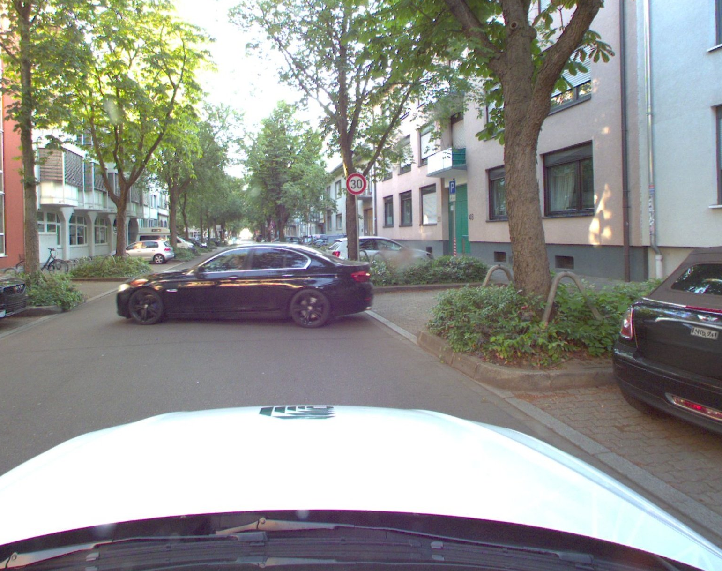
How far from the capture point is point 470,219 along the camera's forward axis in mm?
19074

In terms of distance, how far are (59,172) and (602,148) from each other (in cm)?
2350

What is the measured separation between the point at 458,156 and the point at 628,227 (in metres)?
8.51

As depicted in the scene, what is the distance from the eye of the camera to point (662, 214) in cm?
1092

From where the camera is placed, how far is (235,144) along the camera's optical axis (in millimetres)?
30419

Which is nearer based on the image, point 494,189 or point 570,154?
point 570,154

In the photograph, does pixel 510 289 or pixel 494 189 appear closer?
pixel 510 289

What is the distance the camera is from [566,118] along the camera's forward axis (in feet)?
43.8

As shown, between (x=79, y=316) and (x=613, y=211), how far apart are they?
41.5ft

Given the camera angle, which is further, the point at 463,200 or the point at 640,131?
the point at 463,200

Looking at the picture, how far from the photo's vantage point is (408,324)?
26.1 feet

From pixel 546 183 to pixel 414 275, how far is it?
16.7 feet

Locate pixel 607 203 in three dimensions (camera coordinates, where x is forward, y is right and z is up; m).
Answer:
(12.33, 6.02, 2.10)

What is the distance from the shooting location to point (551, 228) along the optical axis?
47.3 ft

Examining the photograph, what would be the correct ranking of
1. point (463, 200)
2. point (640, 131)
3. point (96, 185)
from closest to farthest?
point (640, 131), point (463, 200), point (96, 185)

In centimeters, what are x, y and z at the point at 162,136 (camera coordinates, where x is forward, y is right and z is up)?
(1557, -746, 546)

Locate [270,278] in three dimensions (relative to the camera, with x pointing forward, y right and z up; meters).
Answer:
(7.68, -1.61, 0.13)

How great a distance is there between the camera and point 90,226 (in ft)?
95.0

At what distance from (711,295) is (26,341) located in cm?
825

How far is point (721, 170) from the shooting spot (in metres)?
9.75

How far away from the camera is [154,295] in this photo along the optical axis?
778cm

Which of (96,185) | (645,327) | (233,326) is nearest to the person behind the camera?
(645,327)

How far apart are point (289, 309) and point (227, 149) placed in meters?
24.9
